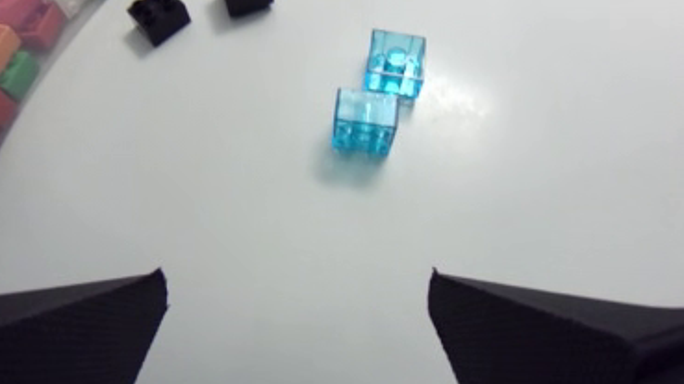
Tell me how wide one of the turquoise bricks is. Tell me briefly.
The turquoise bricks: about 1.2 inches.

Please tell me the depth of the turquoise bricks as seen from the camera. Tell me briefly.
Estimated at 8.0 inches.

